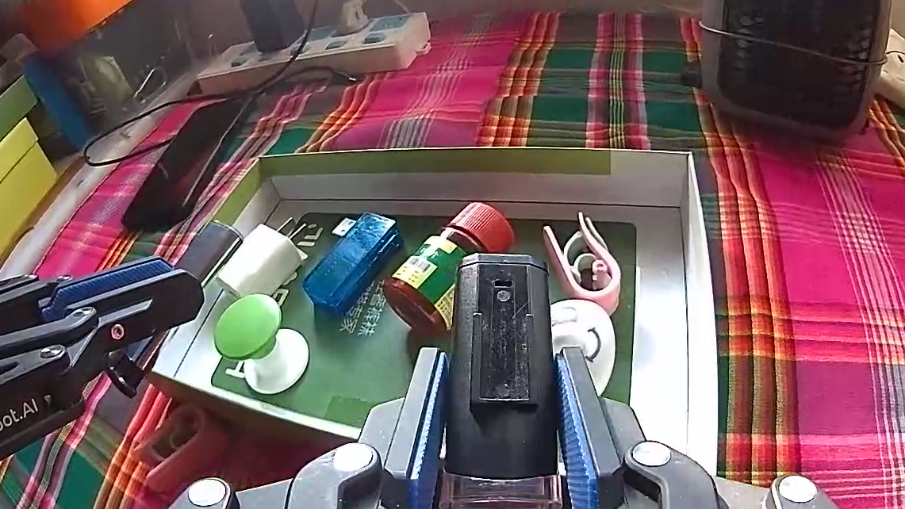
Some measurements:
To be placed on the power strip, does the blue case located at (337, 282) have to go down or up in the frame? up
From the camera's point of view, does the power strip need to move closer or farther to get to the red-lidded bottle? closer
Compared with the power strip, is the red-lidded bottle down or up in the picture? down
Does the blue case located at (337, 282) have to move farther from or closer to the camera to get to the power strip? farther
